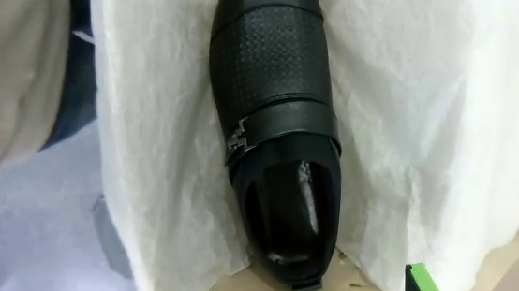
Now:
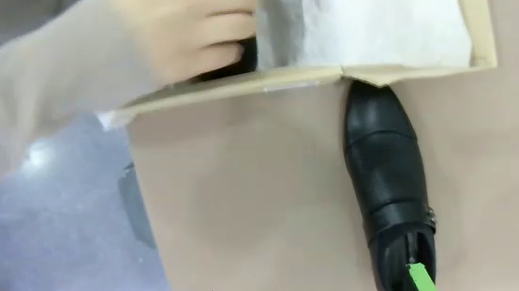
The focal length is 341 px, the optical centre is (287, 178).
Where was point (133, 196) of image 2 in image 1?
[109, 227]
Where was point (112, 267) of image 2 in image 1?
[72, 265]
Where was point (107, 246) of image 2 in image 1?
[67, 245]
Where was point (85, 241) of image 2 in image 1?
[45, 238]
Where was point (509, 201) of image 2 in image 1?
out of view
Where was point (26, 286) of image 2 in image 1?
out of view
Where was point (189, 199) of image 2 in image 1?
out of view
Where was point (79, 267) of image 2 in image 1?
[37, 261]
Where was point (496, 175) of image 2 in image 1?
out of view
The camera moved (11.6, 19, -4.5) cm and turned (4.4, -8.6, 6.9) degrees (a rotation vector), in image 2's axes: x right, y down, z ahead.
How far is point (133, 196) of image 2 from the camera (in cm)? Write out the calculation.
Match in image 1: (109, 227)
Lens distortion: too large to triangulate
Estimated depth ≈ 90.7 cm
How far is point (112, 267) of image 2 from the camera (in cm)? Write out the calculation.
Match in image 1: (72, 265)
Lens distortion: too large to triangulate
Estimated depth ≈ 147.5 cm
